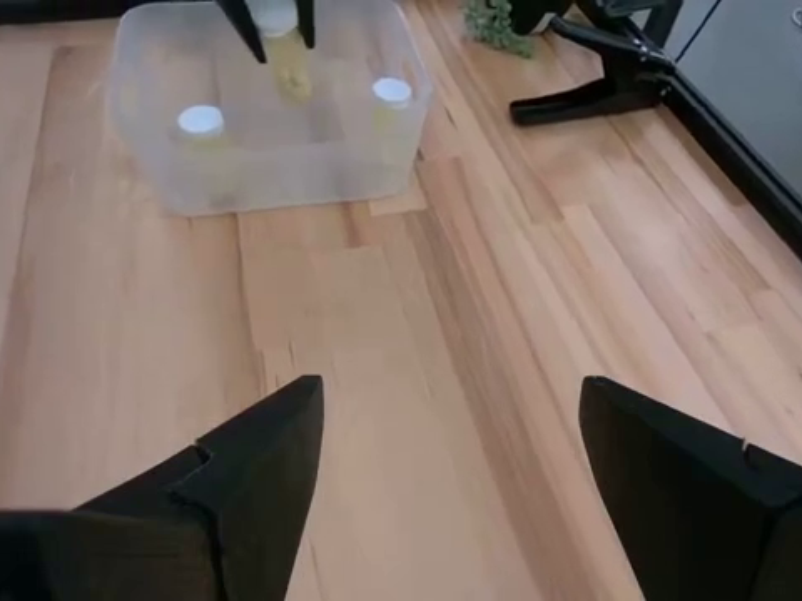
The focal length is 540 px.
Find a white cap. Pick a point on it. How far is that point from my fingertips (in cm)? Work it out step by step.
Where the fingertips would meet: pixel (460, 397), depth ≈ 10.9 cm
White cap: pixel (201, 122), depth ≈ 33.4 cm
Forward = object depth - fingertip depth = 33.4 - 10.9 = 22.5 cm
Right of the fingertips ≈ -13.8 cm
Down from the fingertips ≈ -13.1 cm
Total distance = √(forward² + right² + down²) = √(22.5² + (-13.8)² + (-13.1)²) = 29.5 cm
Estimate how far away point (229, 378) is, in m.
0.31
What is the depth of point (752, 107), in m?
2.03
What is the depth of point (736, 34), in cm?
236.0
